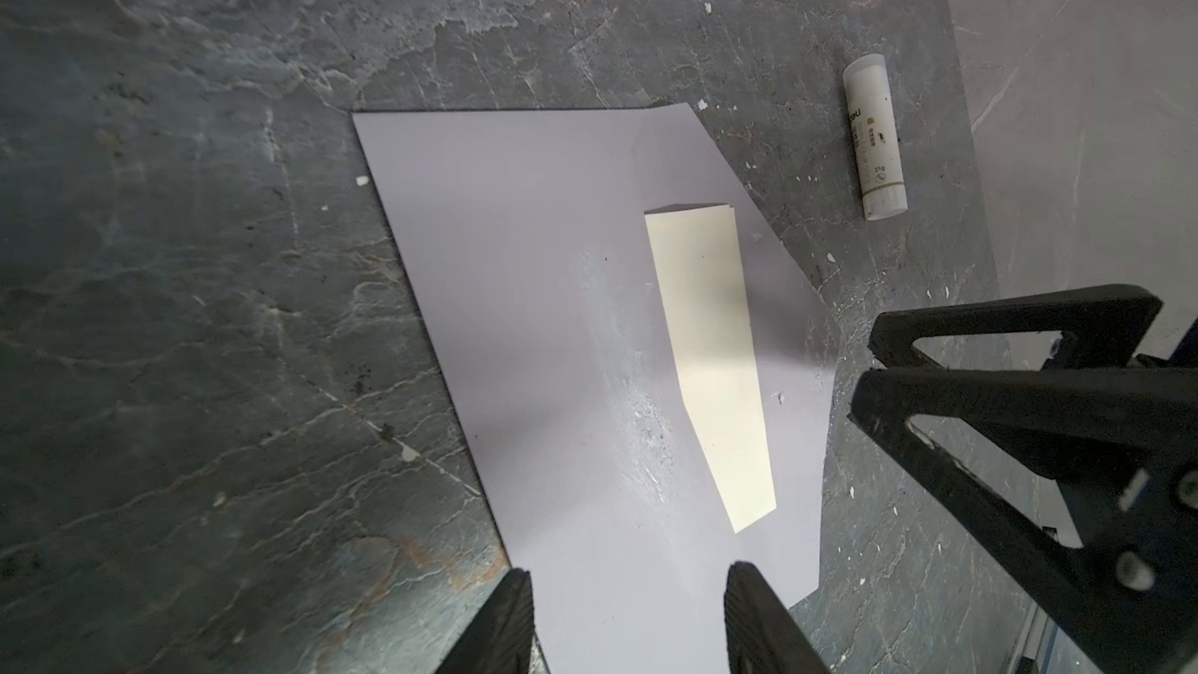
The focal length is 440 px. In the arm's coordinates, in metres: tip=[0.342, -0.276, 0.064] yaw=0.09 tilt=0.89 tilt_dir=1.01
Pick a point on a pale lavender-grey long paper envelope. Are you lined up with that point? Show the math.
Pale lavender-grey long paper envelope: at (520, 198)
Where the gripper would land, going straight down: (525, 553)
Offset right in the picture ≈ -0.009 m
Offset up in the picture ≈ 0.103 m
Picture right, in the arm's axes = (cos(yaw), sin(yaw)) = (cos(0.09), sin(0.09)) = (0.996, 0.090)
Picture up, in the arm's axes = (-sin(yaw), cos(yaw)) = (-0.090, 0.996)
Move = offset right * picture right + offset up * picture up = -0.009 * (0.996, 0.090) + 0.103 * (-0.090, 0.996) = (-0.018, 0.102) m
Goal = tip + move = (0.342, -0.276) + (-0.018, 0.102) = (0.324, -0.174) m
Length of the move = sqrt((-0.018)^2 + 0.102^2) = 0.104 m
Lined up (within 0.02 m)? 0.104 >= 0.02, so no
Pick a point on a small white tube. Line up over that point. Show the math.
Small white tube: at (870, 113)
Where the gripper would land, going straight down: (525, 553)
Offset right in the picture ≈ 0.220 m
Offset up in the picture ≈ 0.227 m
Picture right, in the arm's axes = (cos(yaw), sin(yaw)) = (cos(0.09), sin(0.09)) = (0.996, 0.090)
Picture up, in the arm's axes = (-sin(yaw), cos(yaw)) = (-0.090, 0.996)
Move = offset right * picture right + offset up * picture up = 0.220 * (0.996, 0.090) + 0.227 * (-0.090, 0.996) = (0.199, 0.246) m
Goal = tip + move = (0.342, -0.276) + (0.199, 0.246) = (0.541, -0.030) m
Length of the move = sqrt(0.199^2 + 0.246^2) = 0.316 m
Lined up to begin with (within 0.02 m)? 0.316 >= 0.02, so no
